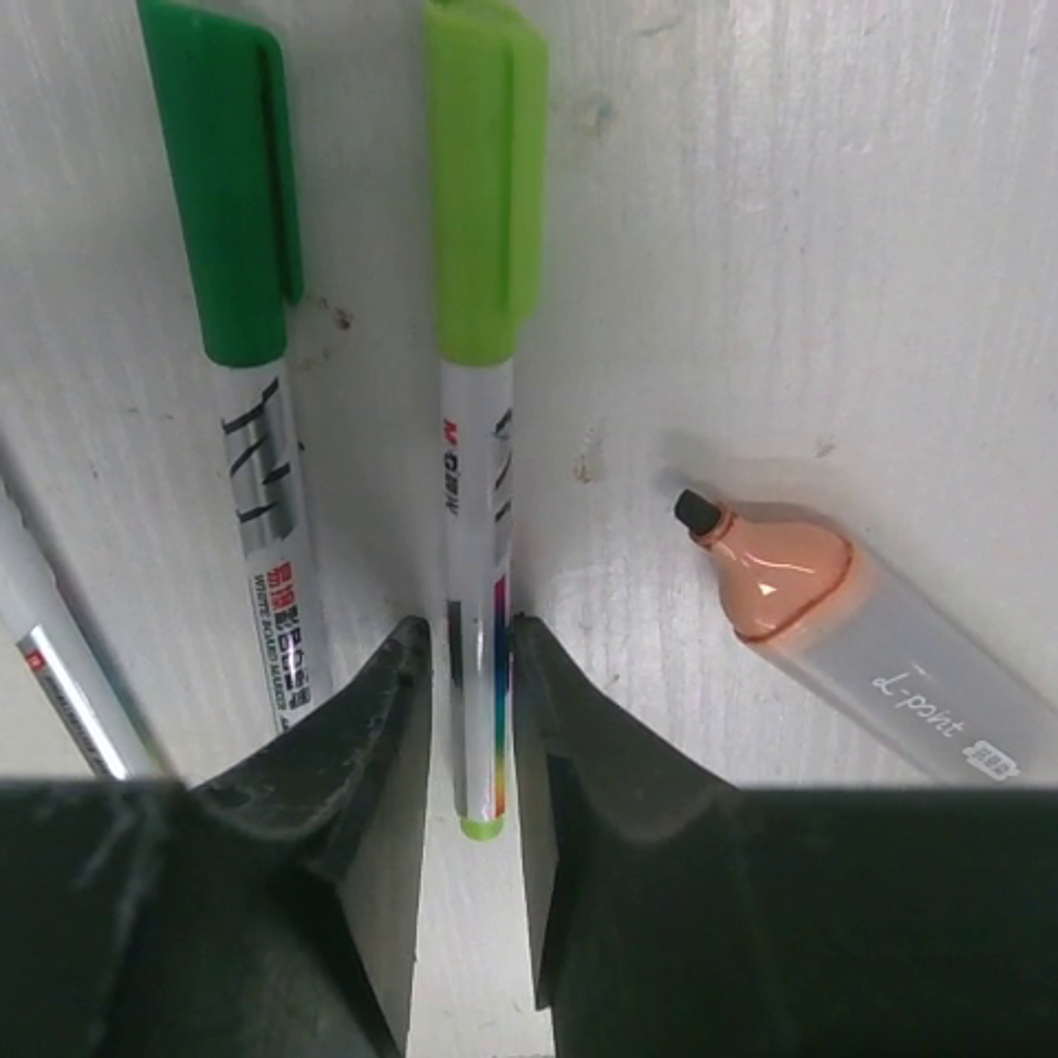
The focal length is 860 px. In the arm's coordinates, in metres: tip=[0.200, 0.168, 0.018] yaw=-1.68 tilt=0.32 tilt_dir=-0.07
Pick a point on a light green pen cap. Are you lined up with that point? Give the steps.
Light green pen cap: pixel (486, 49)
Spot straight below the gripper: (473, 636)
Error right in the image ≈ 0.002 m
Error up in the image ≈ 0.090 m
Image right, in the arm's axes = (cos(yaw), sin(yaw)) = (cos(-1.68), sin(-1.68)) = (-0.109, -0.994)
Image up, in the arm's axes = (-sin(yaw), cos(yaw)) = (0.994, -0.109)
Move = error right × image right + error up × image up = 0.002 × (-0.109, -0.994) + 0.090 × (0.994, -0.109) = (0.089, -0.012) m
Target = tip + move = (0.200, 0.168) + (0.089, -0.012) = (0.289, 0.156) m
Length of the move = √(0.089² + (-0.012)²) = 0.090 m
Lined up (within 0.02 m)? 0.090 ≥ 0.02, so no
